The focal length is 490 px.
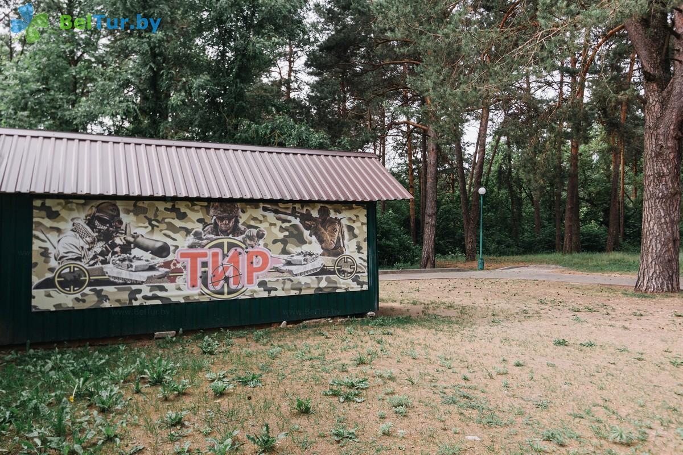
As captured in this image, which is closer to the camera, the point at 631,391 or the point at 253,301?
the point at 631,391

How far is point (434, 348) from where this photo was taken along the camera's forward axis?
287 inches

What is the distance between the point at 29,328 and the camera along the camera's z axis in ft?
23.8

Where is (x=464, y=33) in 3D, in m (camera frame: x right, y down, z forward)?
(3.42, -5.38, 13.57)

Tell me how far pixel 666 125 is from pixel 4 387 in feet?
49.7

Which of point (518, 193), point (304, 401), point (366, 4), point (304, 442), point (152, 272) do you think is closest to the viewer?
point (304, 442)

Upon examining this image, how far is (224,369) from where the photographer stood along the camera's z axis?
617 centimetres

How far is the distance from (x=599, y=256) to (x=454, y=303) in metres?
17.2

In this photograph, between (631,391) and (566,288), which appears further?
(566,288)

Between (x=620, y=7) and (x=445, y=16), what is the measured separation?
20.9 feet

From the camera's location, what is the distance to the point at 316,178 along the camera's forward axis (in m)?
9.52

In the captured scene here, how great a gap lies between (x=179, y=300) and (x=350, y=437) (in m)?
5.00

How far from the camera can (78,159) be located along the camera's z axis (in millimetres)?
7855

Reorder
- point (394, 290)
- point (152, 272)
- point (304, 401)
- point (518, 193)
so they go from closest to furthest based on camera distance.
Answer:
point (304, 401)
point (152, 272)
point (394, 290)
point (518, 193)

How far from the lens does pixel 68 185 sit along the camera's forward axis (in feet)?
23.8

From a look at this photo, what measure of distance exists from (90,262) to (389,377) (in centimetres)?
504

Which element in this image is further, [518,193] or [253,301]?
[518,193]

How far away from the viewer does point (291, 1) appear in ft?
68.3

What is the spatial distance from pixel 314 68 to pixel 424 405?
2255cm

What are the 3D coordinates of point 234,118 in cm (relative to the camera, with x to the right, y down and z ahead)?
(-463, -470, 2109)

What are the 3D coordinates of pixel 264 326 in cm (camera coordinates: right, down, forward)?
(-145, 186, 920)

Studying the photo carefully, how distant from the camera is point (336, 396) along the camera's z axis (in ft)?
16.9

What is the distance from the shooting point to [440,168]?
123ft
